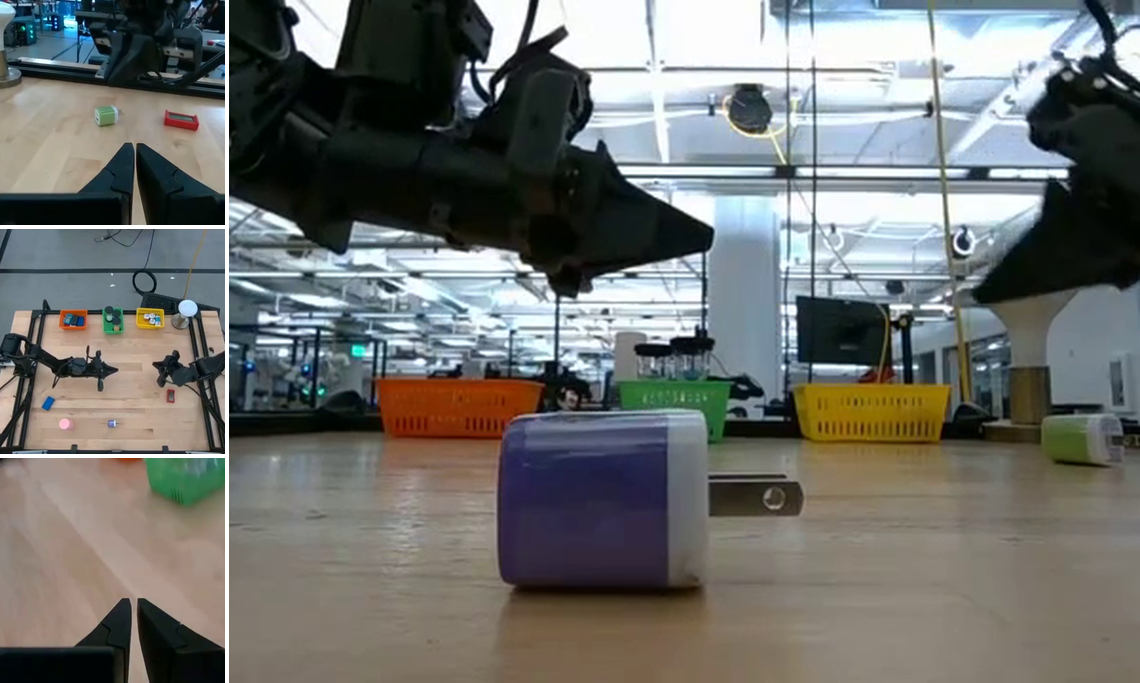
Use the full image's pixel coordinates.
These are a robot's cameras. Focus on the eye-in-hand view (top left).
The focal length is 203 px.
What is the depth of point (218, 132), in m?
0.377
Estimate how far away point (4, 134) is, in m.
0.322
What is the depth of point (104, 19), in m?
0.865
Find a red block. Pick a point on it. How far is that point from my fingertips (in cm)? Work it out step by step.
Where the fingertips would meet: pixel (134, 150), depth: about 11.0 cm
Red block: pixel (182, 120), depth: about 37.4 cm
Ahead = object depth - fingertip depth = 37.4 - 11.0 = 26.4 cm
Right of the fingertips: about 11.3 cm
Down from the fingertips: about -0.8 cm
Total distance = sqrt(ahead^2 + right^2 + down^2) = sqrt(26.4^2 + 11.3^2 + (-0.8)^2) = 28.7 cm
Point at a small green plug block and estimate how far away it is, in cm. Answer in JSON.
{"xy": [106, 116], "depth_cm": 35.4}
